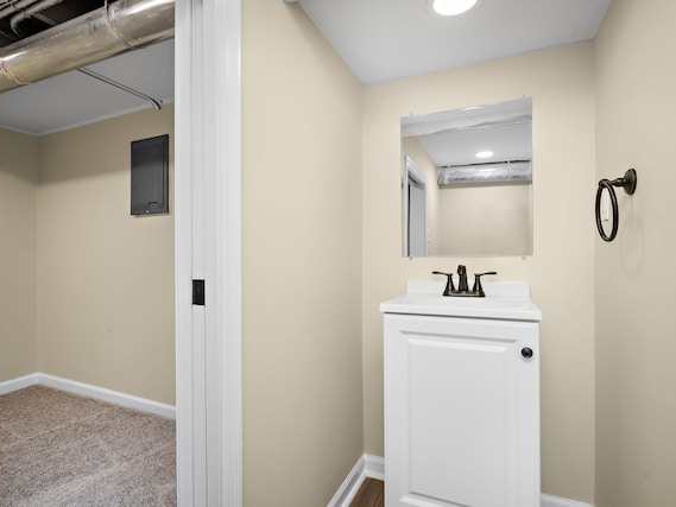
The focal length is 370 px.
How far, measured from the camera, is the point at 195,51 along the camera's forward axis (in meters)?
1.02

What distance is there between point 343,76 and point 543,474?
2.12 meters

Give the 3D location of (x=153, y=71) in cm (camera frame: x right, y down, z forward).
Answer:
(-109, -108, 215)

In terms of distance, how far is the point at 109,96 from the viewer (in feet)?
8.20

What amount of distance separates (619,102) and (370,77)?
1.13m

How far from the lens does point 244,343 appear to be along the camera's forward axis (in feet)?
3.60

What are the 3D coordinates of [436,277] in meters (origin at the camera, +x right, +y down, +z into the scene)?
(0.51, 0.12, 1.92)

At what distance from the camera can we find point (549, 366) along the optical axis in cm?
172

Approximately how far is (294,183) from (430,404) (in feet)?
3.37

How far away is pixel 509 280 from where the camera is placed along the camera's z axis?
1798mm

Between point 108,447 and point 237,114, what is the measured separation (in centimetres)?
227

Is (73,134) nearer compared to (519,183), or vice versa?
(519,183)

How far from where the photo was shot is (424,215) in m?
1.98

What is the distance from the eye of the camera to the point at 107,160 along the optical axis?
9.32 ft

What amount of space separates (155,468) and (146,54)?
2.28 m

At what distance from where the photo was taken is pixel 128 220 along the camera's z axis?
2.72m

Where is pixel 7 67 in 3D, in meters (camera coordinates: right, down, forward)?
(-1.53, -0.87, 1.67)

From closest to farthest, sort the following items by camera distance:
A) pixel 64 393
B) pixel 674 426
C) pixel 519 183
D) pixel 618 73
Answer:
pixel 674 426, pixel 618 73, pixel 519 183, pixel 64 393

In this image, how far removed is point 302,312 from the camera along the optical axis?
1.42 metres

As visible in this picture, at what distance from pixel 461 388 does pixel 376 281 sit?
0.75 meters

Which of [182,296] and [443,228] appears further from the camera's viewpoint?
[443,228]

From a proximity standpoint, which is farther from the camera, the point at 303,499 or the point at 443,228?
the point at 443,228

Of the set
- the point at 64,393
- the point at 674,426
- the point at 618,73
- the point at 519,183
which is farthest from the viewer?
the point at 64,393
